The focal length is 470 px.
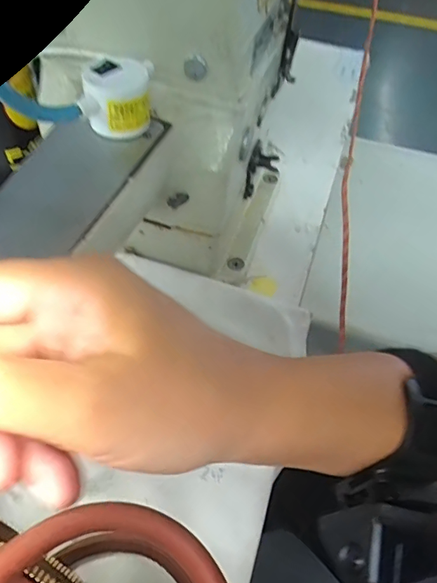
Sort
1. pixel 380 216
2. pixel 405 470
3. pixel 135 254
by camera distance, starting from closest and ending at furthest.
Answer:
pixel 405 470 < pixel 135 254 < pixel 380 216

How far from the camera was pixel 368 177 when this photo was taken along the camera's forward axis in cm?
89.2

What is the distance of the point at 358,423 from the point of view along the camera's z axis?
0.621 ft

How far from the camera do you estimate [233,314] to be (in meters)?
0.361

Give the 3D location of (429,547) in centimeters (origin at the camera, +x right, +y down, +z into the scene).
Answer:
(8.9, 10.9, 19.8)

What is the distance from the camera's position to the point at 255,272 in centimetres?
42.5

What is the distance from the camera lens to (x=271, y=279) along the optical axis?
0.418m

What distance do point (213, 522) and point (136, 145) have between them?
0.742ft

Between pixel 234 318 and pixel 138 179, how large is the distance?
0.453 feet

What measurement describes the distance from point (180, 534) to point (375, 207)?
33.58 inches

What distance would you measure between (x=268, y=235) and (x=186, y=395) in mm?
308

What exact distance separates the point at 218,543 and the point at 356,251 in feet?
2.681

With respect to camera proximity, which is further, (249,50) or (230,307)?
(230,307)

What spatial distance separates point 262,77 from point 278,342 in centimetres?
19.6

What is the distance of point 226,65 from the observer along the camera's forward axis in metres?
0.281

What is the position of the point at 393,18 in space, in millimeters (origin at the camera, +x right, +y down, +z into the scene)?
(730, -1137, 1945)

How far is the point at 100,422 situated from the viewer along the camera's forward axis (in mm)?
142

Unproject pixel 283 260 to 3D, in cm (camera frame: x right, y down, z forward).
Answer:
(6.0, -2.9, 43.3)

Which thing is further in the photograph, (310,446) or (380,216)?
(380,216)

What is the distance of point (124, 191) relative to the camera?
25.5 cm

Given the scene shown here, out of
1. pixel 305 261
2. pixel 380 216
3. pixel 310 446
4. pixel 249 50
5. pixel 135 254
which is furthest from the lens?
pixel 380 216

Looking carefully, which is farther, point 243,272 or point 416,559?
point 243,272

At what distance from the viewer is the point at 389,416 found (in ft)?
0.644
